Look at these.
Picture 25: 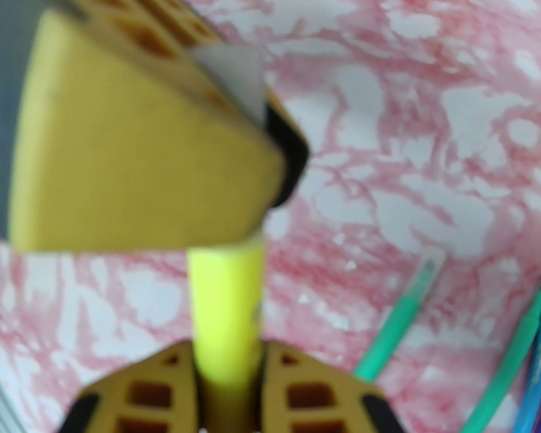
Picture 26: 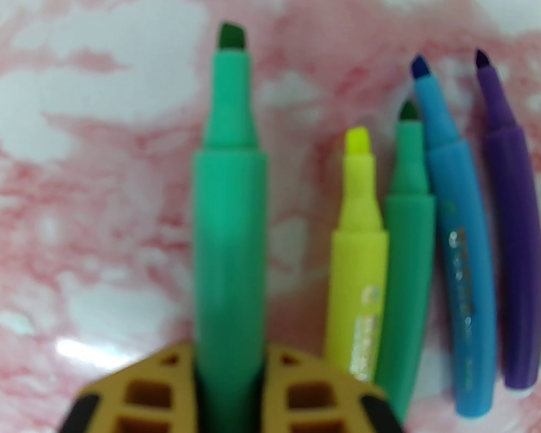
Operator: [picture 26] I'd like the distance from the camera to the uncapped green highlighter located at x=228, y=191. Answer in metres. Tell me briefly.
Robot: I'd say 0.065 meters.
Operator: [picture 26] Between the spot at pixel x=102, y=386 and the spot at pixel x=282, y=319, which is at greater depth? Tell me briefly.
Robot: It would be the spot at pixel x=282, y=319.
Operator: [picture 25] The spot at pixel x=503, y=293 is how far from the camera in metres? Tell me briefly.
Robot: Somewhere near 0.193 meters.
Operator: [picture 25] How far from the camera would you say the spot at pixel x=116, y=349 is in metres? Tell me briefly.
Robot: It's 0.254 meters away.
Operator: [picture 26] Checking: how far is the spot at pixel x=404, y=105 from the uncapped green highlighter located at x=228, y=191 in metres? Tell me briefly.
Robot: Somewhere around 0.057 meters.
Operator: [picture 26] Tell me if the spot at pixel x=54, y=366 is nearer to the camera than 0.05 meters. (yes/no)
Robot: no
